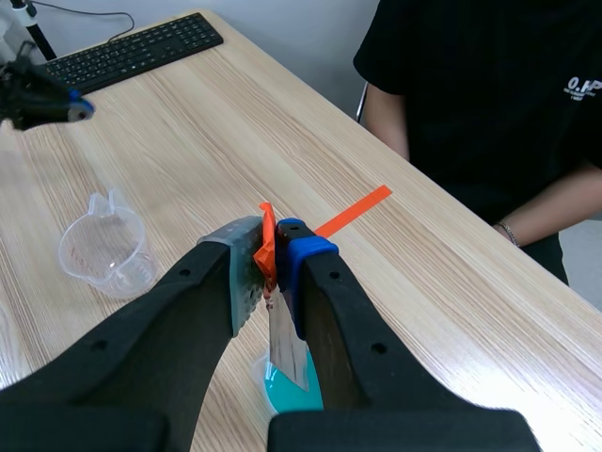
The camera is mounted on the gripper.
Find the depth of the surface at <77, 186>. No need to be exact.
Approx. 56 centimeters.
Tell me how far it is between the surface at <342, 24> and the surface at <461, 111>. No need to be exact.
Approx. 45 centimeters.
Give me the depth of the surface at <253, 338>. No need to be exact.
Approx. 44 centimeters.
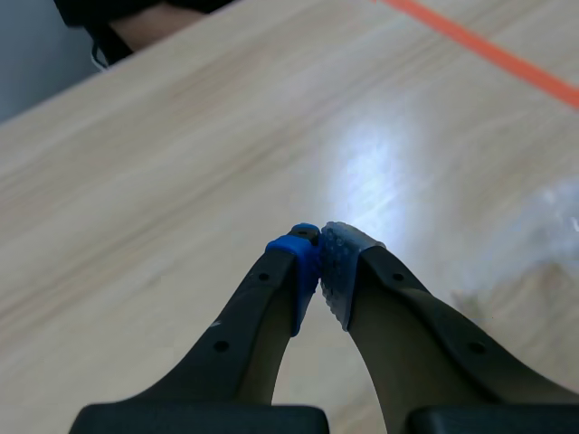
Find the depth of the surface at <20, 232>. No need to be exact.
Approx. 29 centimeters.
Tell me how far it is between the surface at <522, 158> and the surface at <97, 221>. No need to be exact.
Approx. 33 centimeters.
Give me the depth of the surface at <532, 34>. No need to be exact.
Approx. 33 centimeters.
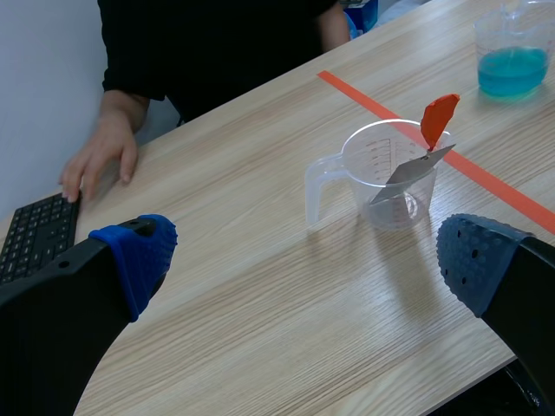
Find the depth of the metal strip @ <407, 170>. No need to be exact.
Approx. 28 centimeters.
Tell me how far it is between the surface at <211, 268> and the metal strip @ <407, 170>. No need to be exact.
Approx. 25 centimeters.
Give me the depth of the surface at <20, 224>. No need to be exact.
Approx. 56 centimeters.
